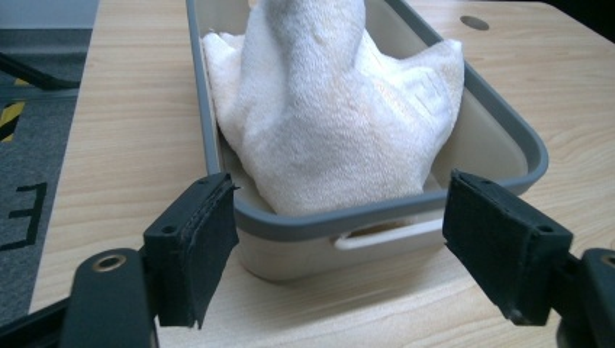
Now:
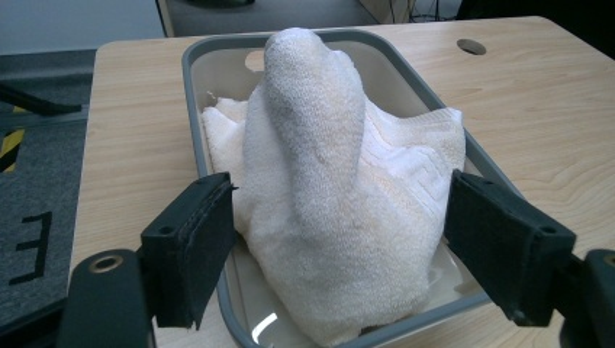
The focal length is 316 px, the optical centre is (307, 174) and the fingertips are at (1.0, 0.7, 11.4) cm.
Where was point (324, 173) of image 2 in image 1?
[320, 52]
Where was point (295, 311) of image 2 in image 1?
[285, 205]
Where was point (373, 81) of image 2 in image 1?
[374, 28]
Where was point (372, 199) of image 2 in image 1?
[367, 88]
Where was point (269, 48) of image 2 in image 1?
out of view
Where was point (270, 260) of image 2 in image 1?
[262, 157]
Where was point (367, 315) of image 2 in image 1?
[358, 202]
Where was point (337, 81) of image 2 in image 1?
out of view
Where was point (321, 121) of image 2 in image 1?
[320, 5]
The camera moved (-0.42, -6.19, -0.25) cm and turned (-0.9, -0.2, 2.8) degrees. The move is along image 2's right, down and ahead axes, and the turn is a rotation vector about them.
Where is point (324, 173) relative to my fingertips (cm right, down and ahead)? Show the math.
Match in image 1: (320, 52)
Lens distortion: small
Without the rotation = (320, 52) rotated by (0.9, 0.2, -2.8) degrees = (315, 46)
Parallax in y = 46 - 173 = -127 px
Pixels from centre = 46 - 174 = -128 px
Depth = (focal length * move down - pixels from centre * move ahead) / parallax = (316 * (-6.19) - (-128) * (-0.25)) / (-127) = (-1956.04 - 32) / (-127) = -1988.04 / (-127) = 15.7 cm
Right of the camera = (x - centre x) * depth / focal length = (324 - 307) * 15.7 / 316 = 0.8 cm
Down from the camera = (y - centre y) * depth / focal length = (173 - 174) * 15.7 / 316 = 0.0 cm
From the fingertips = (right, down, depth) - fingertips = (0.8, 0.0, 15.7) - (1.0, 0.7, 11.4) = (-0.2, -0.7, 4.3) cm
Between the fingers? no
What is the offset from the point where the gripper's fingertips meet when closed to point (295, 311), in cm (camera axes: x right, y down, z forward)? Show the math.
Match in image 1: (285, 205)
Lens distortion: small
Without the rotation = (285, 205) rotated by (0.9, 0.2, -2.8) degrees = (288, 201)
Parallax in y = 201 - 311 = -110 px
Pixels from centre = 201 - 174 = 27 px
Depth = (focal length * move down - pixels from centre * move ahead) / parallax = (316 * (-6.19) - 27 * (-0.25)) / (-110) = (-1956.04 - (-6.75)) / (-110) = -1949.29 / (-110) = 17.7 cm
Right of the camera = (x - centre x) * depth / focal length = (295 - 307) * 17.7 / 316 = -0.7 cm
Down from the camera = (y - centre y) * depth / focal length = (311 - 174) * 17.7 / 316 = 7.7 cm
From the fingertips = (right, down, depth) - fingertips = (-0.7, 7.7, 17.7) - (1.0, 0.7, 11.4) = (-1.7, 7.0, 6.3) cm
Between the fingers? no
